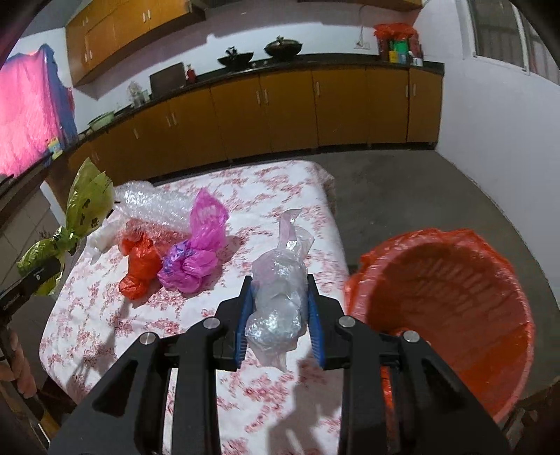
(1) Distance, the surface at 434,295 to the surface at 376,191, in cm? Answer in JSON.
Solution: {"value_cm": 102.5}
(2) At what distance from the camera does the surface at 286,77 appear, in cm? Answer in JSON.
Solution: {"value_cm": 126.5}
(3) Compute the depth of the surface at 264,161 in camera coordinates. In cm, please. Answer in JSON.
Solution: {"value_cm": 170.3}
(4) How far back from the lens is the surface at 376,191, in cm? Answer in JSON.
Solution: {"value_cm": 120.3}
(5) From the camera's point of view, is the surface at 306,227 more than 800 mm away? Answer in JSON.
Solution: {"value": false}
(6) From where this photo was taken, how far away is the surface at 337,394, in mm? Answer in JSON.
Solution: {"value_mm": 142}
